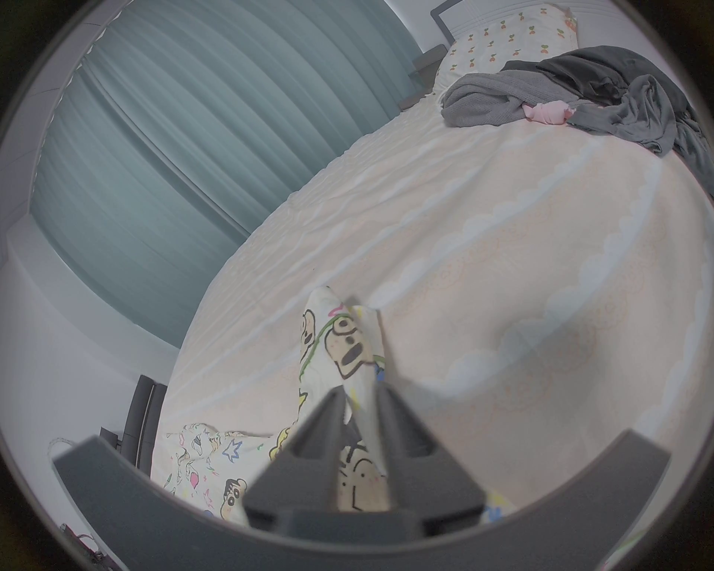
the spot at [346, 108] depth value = 87.0 centimeters.
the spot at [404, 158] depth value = 28.9 centimeters.
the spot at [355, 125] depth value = 94.2 centimeters.
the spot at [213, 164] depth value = 85.7 centimeters.
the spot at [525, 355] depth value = 6.7 centimeters.
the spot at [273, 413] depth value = 13.8 centimeters.
